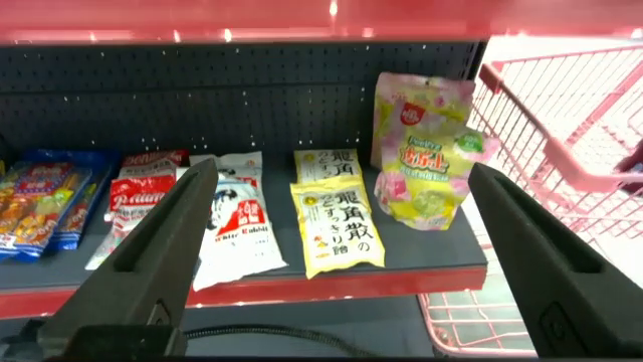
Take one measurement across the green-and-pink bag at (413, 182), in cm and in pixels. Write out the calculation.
Physical size ≈ 18.1 cm
Endpoints: (394, 217), (450, 118)
Apparent size = sqrt((450 - 394)^2 + (217 - 118)^2) = 114 px
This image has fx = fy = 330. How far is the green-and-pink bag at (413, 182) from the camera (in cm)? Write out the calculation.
Depth = focal length * physical size / apparent size = 330 * 18.1 / 114 = 52.4 cm
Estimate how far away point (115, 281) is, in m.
0.08
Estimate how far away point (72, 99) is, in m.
0.56
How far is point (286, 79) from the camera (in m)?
0.56
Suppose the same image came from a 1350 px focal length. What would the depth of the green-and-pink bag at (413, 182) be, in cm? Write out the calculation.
Depth = focal length * physical size / apparent size = 1350 * 18.1 / 114 = 214.3 cm
